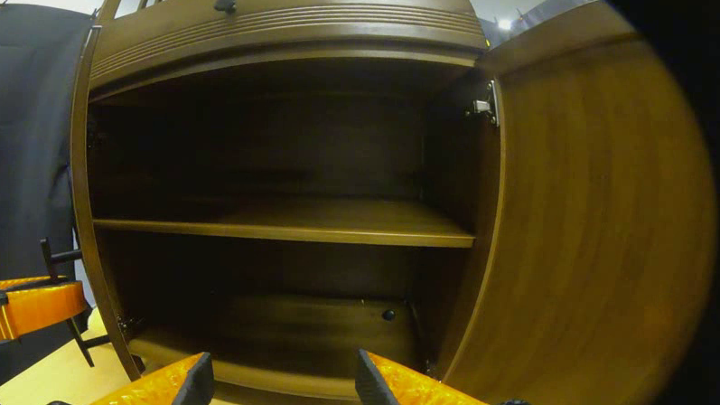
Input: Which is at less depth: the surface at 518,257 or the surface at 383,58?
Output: The surface at 518,257
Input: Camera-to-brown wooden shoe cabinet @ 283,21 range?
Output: Around 9.7 inches
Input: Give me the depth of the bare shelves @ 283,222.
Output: Around 12.4 inches
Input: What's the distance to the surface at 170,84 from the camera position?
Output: Around 11.5 inches
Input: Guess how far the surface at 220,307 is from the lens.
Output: Around 21.4 inches
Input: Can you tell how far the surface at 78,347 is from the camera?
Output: Around 13.3 inches
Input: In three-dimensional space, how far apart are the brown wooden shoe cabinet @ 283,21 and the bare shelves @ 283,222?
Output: Around 10.2 inches
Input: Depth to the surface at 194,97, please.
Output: Around 16.9 inches
